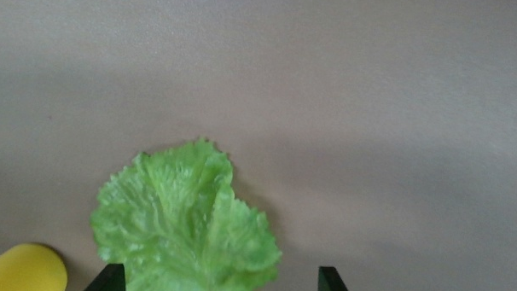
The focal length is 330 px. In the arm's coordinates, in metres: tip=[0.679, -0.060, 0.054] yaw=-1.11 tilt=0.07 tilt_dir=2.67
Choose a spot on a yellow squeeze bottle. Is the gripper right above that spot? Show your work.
Yellow squeeze bottle: at (25, 280)
Spot straight below the gripper: (230, 244)
Error right in the picture: about -0.122 m
Error up in the picture: about -0.020 m
Picture right, in the arm's axes = (cos(yaw), sin(yaw)) = (cos(-1.11), sin(-1.11)) = (0.445, -0.896)
Picture up, in the arm's axes = (-sin(yaw), cos(yaw)) = (0.896, 0.445)
Move = error right * picture right + error up * picture up = -0.122 * (0.445, -0.896) + (-0.020) * (0.896, 0.445) = (-0.072, 0.100) m
Target = tip + move = (0.679, -0.060) + (-0.072, 0.100) = (0.607, 0.040) m
Distance to move = sqrt((-0.072)^2 + 0.100^2) = 0.123 m
Lined up (within 0.02 m)? 0.123 >= 0.02, so no
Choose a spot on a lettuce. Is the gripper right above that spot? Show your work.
Lettuce: at (195, 250)
Spot straight below the gripper: (230, 244)
Error right in the picture: about -0.022 m
Error up in the picture: about -0.006 m
Picture right, in the arm's axes = (cos(yaw), sin(yaw)) = (cos(-1.11), sin(-1.11)) = (0.445, -0.896)
Picture up, in the arm's axes = (-sin(yaw), cos(yaw)) = (0.896, 0.445)
Move = error right * picture right + error up * picture up = -0.022 * (0.445, -0.896) + (-0.006) * (0.896, 0.445) = (-0.015, 0.017) m
Target = tip + move = (0.679, -0.060) + (-0.015, 0.017) = (0.664, -0.043) m
Distance to move = sqrt((-0.015)^2 + 0.017^2) = 0.023 m
Lined up (within 0.02 m)? 0.023 >= 0.02, so no
